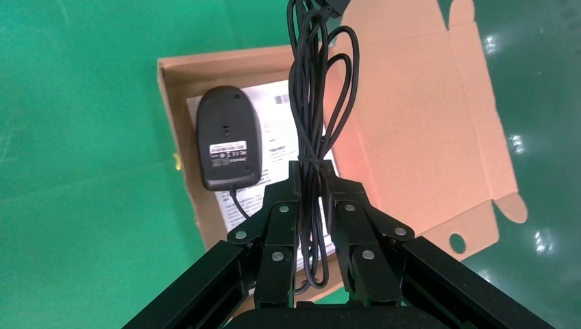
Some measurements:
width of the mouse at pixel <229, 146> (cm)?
5.7 cm.
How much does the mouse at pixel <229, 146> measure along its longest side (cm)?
9.4 cm.
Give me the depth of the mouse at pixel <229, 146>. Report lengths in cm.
27.1 cm.
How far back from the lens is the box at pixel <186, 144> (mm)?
291 mm.
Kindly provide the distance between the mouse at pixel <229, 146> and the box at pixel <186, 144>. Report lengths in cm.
5.0 cm.
